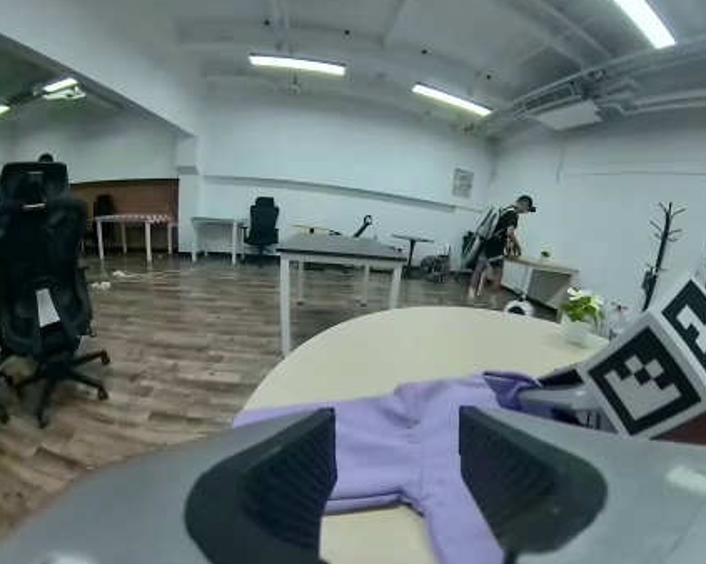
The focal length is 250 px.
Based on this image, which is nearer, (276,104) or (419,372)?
(419,372)

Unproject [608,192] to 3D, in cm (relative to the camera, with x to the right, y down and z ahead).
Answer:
(315.7, -118.0, 211.1)

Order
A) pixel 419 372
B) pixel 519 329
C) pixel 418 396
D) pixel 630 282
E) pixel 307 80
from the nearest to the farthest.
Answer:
pixel 418 396
pixel 419 372
pixel 519 329
pixel 630 282
pixel 307 80

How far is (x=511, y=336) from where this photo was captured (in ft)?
1.79

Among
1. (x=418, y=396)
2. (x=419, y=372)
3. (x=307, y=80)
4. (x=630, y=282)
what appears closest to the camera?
(x=418, y=396)

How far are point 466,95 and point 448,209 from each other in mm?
2184

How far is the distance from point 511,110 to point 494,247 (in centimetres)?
246.1

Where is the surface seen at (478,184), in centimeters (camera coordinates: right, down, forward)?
(254.0, -206.7, 462.8)

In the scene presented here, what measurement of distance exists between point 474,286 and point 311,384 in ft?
11.08

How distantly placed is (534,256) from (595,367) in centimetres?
434.8

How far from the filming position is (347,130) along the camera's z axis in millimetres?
4162

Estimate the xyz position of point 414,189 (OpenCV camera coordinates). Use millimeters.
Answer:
(1145, -1790, 4569)

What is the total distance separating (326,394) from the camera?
0.32 metres

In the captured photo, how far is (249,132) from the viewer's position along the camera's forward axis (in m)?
4.01

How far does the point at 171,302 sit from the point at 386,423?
282.6cm

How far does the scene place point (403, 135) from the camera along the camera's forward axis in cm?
425.1

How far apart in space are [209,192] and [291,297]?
2.98m

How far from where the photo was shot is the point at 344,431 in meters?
0.26

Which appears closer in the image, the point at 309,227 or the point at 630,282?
the point at 630,282

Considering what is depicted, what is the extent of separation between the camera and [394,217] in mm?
4721

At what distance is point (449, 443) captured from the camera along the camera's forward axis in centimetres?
22.2

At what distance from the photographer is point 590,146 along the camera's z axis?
2.32m

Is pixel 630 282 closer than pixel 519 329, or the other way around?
pixel 519 329
